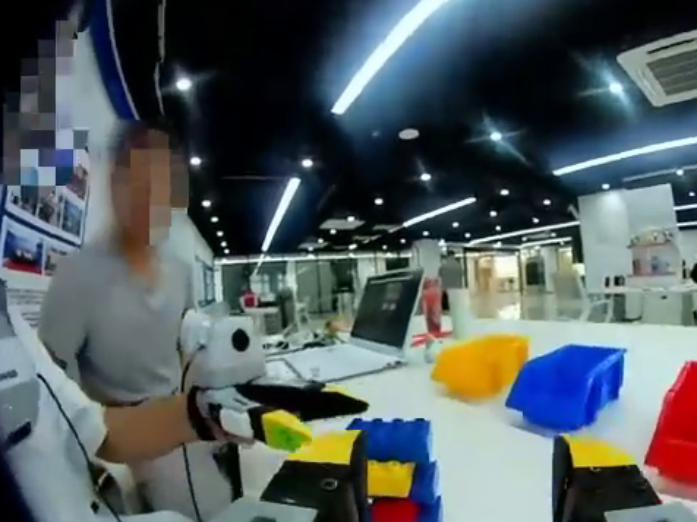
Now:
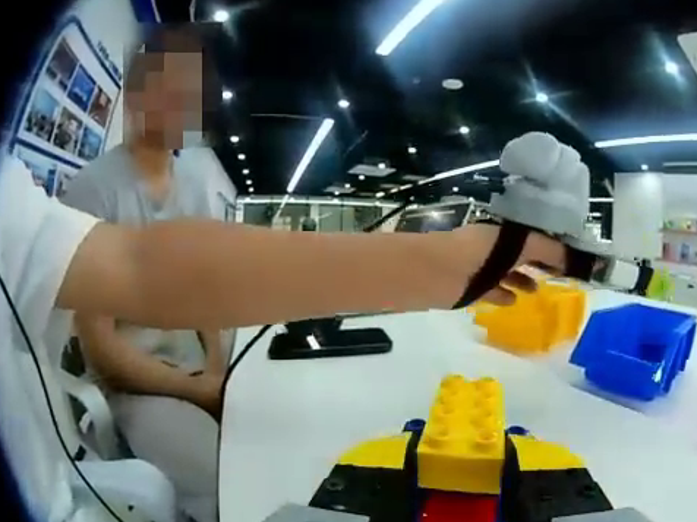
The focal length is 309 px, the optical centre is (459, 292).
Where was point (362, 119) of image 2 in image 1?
[327, 175]
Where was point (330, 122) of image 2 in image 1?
[296, 180]
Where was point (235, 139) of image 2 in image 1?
[207, 203]
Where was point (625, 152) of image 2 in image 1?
[585, 176]
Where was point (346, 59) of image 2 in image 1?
[304, 120]
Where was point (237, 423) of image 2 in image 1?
[252, 476]
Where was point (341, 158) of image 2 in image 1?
[312, 214]
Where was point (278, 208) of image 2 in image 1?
[255, 267]
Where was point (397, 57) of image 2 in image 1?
[353, 114]
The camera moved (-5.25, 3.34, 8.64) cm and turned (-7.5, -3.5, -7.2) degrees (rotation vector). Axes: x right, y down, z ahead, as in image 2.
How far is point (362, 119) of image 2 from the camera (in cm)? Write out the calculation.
Match in image 1: (327, 175)
Lens distortion: too large to triangulate
Depth by eye ~ 364.9 cm
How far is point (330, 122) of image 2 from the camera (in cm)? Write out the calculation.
Match in image 1: (296, 180)
Lens distortion: too large to triangulate
Depth by eye ~ 357.6 cm
